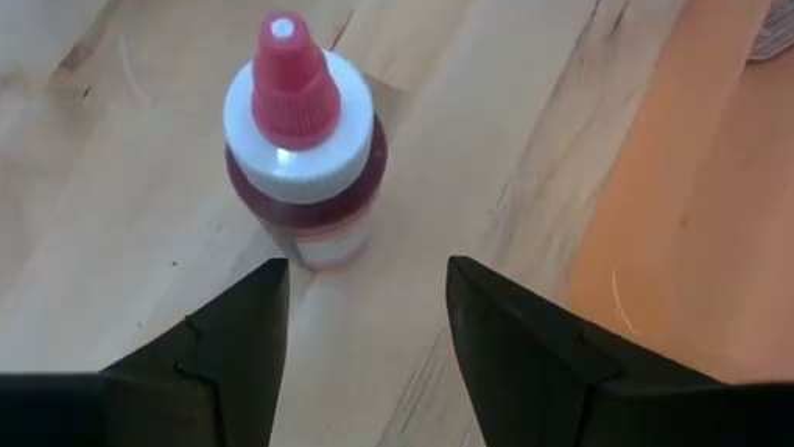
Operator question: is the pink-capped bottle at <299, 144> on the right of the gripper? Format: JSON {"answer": false}
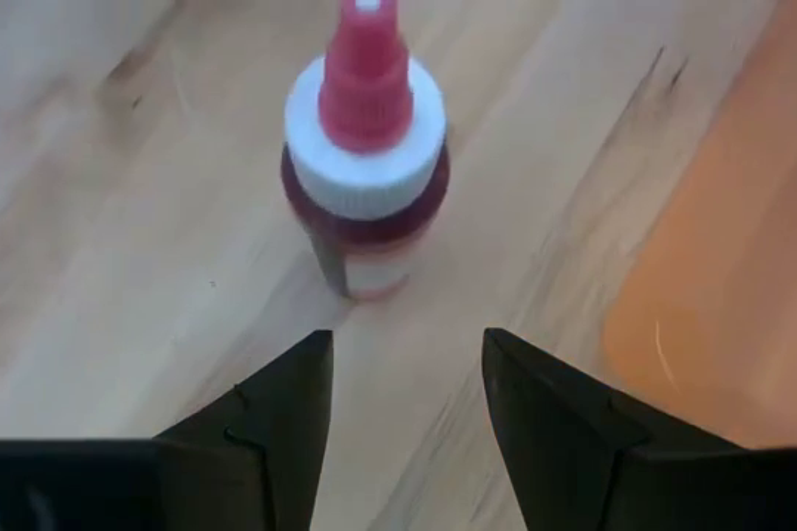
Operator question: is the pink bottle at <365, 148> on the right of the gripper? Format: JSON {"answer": false}
